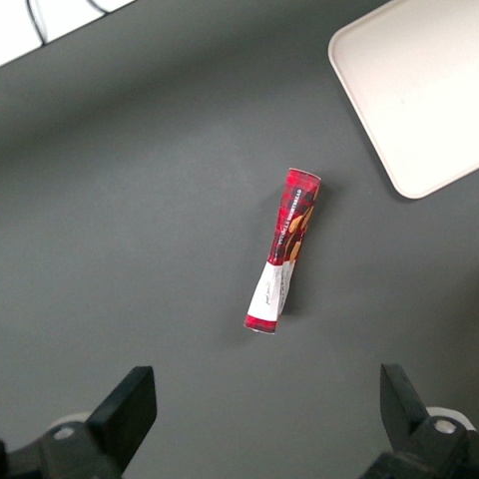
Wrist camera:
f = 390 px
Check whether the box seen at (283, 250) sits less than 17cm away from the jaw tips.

no

